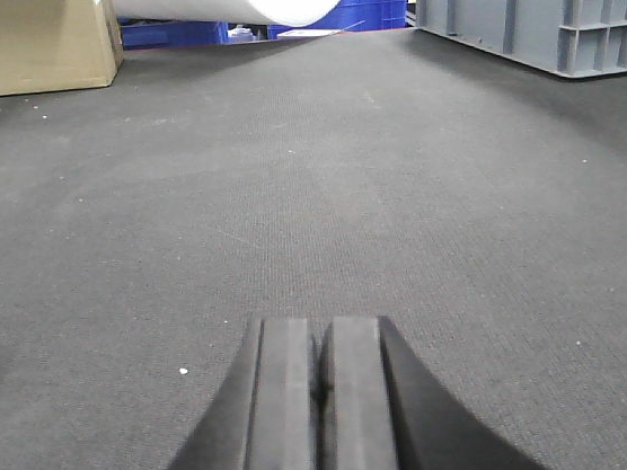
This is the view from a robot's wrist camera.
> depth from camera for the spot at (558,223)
43.4 cm
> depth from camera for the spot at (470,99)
73.8 cm
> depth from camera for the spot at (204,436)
7.8 cm
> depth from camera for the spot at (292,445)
7.5 cm
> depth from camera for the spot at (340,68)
96.1 cm
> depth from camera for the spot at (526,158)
55.2 cm
